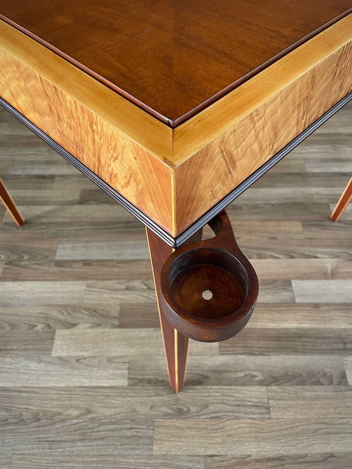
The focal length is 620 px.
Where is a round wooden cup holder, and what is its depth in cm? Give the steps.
Pixel: (210, 286)
Opposite edges: (200, 340), (223, 210)
Size in pixels = √((223 − 200)² + (340 − 210)²) = 132 px
Actual size ≈ 16.0 cm
Depth = focal length × actual size / size in pixels = 620 × 16.0 / 132 = 75.2 cm
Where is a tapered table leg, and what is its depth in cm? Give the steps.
Pixel: (168, 330)
Opposite edges: (149, 229), (178, 391)
Size in pixels = √((178 − 149)² + (391 − 229)²) = 165 px
Actual size ≈ 23.6 cm
Depth = focal length × actual size / size in pixels = 620 × 23.6 / 165 = 88.7 cm
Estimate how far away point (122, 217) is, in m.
1.310
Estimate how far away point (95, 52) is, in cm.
72.6
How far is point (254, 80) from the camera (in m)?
0.695
